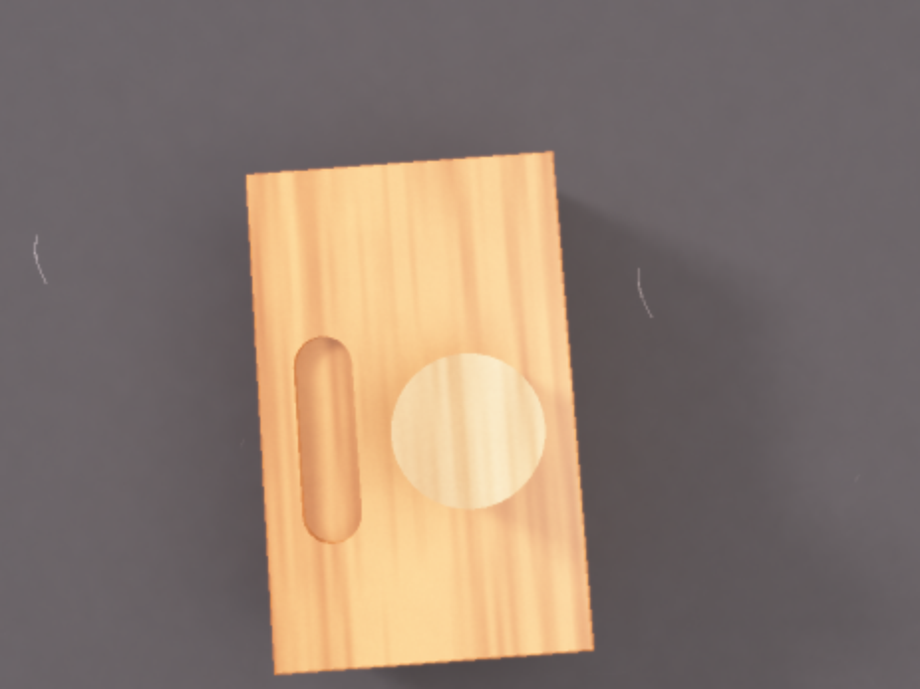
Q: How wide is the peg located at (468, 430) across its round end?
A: 32 millimetres.
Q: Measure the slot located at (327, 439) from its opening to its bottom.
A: 5 millimetres.
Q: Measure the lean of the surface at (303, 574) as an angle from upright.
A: 90 degrees.
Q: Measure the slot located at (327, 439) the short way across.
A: 14 millimetres.
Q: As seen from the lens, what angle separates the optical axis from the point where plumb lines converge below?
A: 1 degree.
